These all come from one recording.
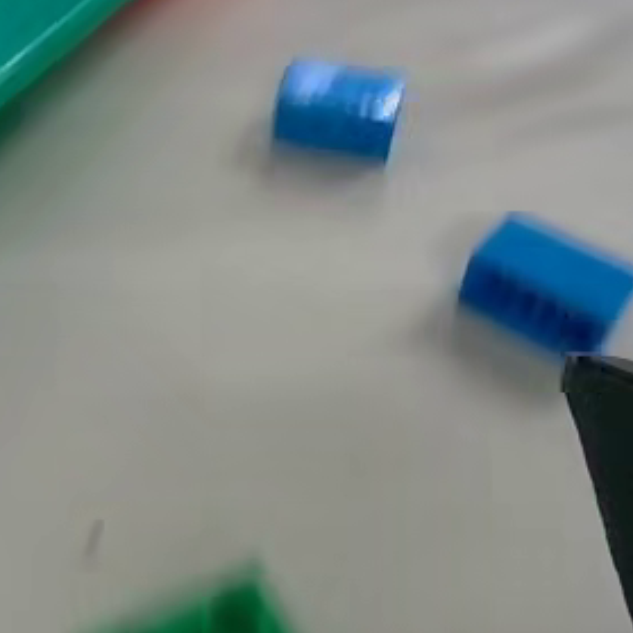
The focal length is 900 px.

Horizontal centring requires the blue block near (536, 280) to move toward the left.
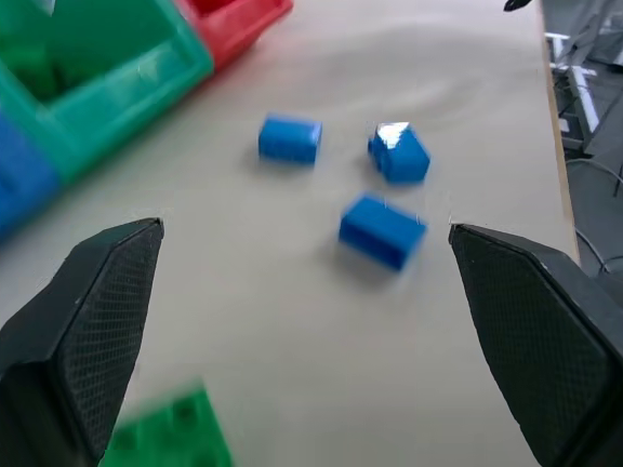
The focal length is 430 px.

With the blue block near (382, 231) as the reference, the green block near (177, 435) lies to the left in the picture.
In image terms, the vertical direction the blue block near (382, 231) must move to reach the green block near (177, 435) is down.
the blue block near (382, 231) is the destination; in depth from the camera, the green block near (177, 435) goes farther
